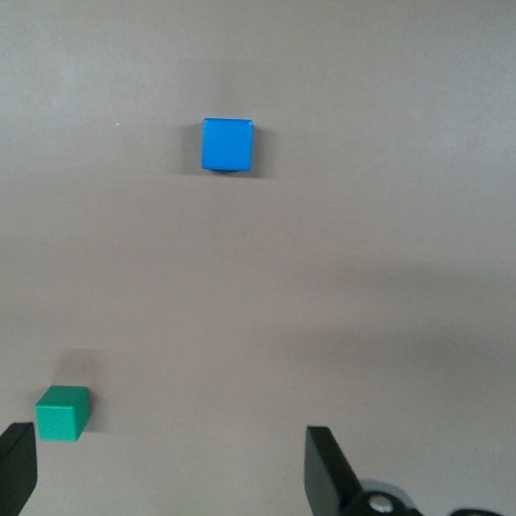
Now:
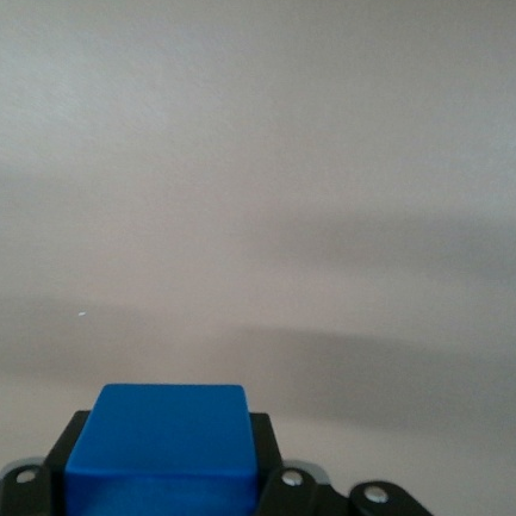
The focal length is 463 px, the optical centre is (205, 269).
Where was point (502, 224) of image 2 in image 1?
[342, 50]
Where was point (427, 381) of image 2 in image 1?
[312, 147]
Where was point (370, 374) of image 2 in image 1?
[281, 146]
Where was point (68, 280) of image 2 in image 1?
[106, 103]
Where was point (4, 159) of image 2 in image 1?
[67, 31]
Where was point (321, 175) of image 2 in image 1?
[245, 29]
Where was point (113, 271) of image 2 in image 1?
[133, 95]
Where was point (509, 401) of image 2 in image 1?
[357, 154]
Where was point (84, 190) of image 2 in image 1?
[114, 47]
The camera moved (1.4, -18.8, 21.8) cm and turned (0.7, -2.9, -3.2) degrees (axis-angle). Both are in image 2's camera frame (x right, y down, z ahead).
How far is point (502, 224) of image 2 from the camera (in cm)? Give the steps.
In image 1: (342, 50)
Lens distortion: small
Corrected for the turn = (342, 50) rotated by (-0.7, 2.9, 3.2) degrees = (379, 62)
Shift in y = 62 − 224 = -162 px
Pixels from centre = 62 − 269 = -207 px
Depth = (focal length × move down − pixels from centre × move ahead) / shift = (463 × (-18.8) − (-207) × 21.8) / (-162) = (-8704.4 − (-4512.6)) / (-162) = -4191.8 / (-162) = 25.9 cm
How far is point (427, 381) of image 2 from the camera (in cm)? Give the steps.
In image 1: (312, 147)
Lens distortion: small
Corrected for the turn = (312, 147) rotated by (-0.7, 2.9, 3.2) degrees = (343, 158)
Shift in y = 158 − 381 = -223 px
Pixels from centre = 158 − 269 = -111 px
Depth = (focal length × move down − pixels from centre × move ahead) / shift = (463 × (-18.8) − (-111) × 21.8) / (-223) = (-8704.4 − (-2419.8)) / (-223) = -6284.6 / (-223) = 28.2 cm
